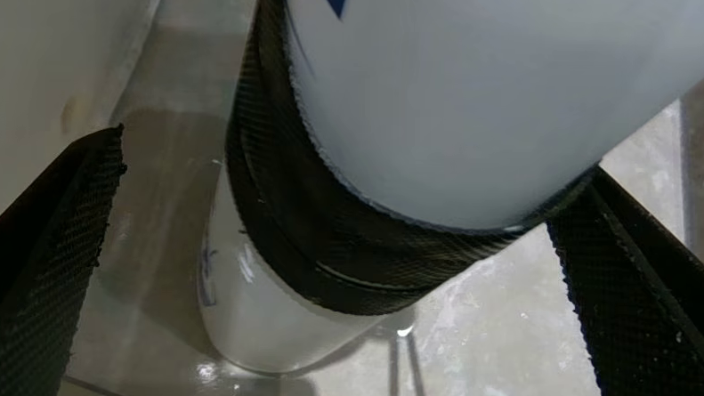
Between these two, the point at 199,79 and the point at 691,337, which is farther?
the point at 199,79

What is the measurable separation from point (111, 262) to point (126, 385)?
0.183 feet

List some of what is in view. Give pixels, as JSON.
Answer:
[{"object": "black textured band", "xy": [344, 217]}]

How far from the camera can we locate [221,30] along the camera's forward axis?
1.059ft

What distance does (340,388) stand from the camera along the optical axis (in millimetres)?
257

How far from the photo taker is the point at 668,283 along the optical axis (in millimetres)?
97

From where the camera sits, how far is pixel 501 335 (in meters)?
0.29

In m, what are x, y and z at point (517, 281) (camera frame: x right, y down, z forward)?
(0.083, 0.043, 0.308)

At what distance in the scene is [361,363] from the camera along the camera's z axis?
0.27m

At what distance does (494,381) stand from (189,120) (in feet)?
0.65

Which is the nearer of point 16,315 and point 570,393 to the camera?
point 16,315

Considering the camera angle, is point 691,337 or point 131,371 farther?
point 131,371

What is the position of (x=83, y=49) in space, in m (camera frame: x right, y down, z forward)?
(-0.116, -0.065, 0.232)

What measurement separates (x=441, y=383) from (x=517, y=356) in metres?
0.04

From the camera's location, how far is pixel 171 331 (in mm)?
246

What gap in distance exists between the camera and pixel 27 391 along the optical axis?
0.244 feet

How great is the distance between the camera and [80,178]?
0.315ft

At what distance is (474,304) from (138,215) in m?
0.17
